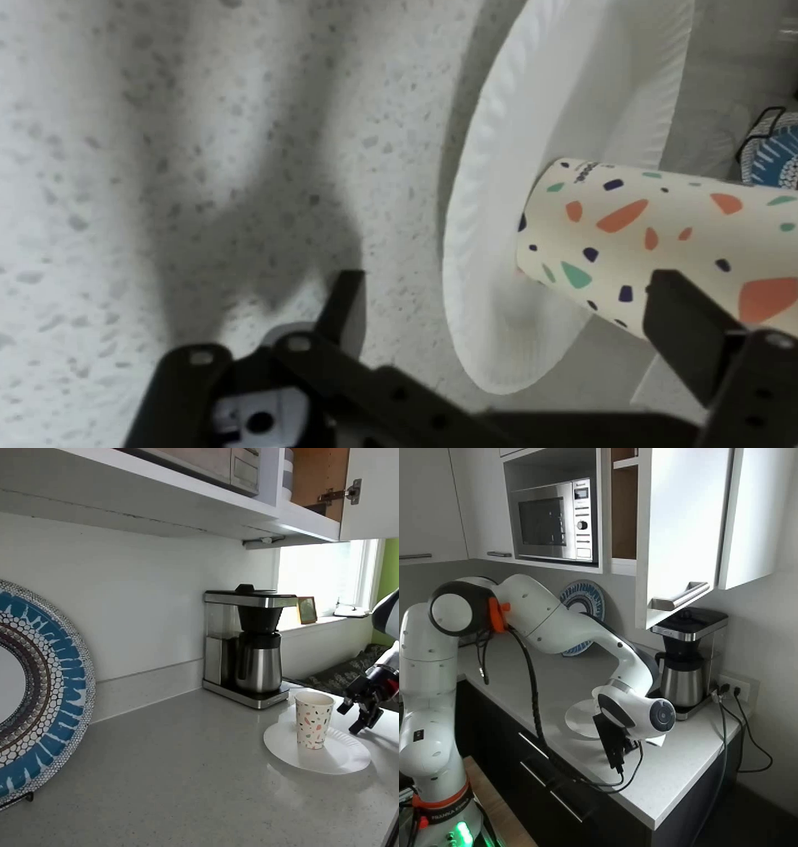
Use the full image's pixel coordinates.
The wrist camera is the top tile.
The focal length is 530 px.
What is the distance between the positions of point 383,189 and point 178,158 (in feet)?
0.21

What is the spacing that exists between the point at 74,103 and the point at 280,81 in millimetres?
42

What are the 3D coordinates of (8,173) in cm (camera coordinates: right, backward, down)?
(-6.0, -8.3, -0.8)

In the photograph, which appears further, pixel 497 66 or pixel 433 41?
pixel 497 66

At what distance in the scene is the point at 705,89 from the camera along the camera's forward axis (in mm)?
437

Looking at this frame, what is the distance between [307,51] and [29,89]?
2.19 inches

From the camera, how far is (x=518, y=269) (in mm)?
250

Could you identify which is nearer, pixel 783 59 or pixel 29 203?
pixel 29 203

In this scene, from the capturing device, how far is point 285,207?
0.13 m

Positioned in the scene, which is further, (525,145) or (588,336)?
(588,336)

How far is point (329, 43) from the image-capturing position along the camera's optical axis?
124 mm

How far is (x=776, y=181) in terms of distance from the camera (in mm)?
682

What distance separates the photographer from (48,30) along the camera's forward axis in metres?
0.08

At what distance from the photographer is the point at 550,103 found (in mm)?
223

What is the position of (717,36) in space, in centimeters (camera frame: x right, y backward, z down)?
(24.7, -41.0, -14.6)

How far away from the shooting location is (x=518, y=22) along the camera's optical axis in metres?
0.17

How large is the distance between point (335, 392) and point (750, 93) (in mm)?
710
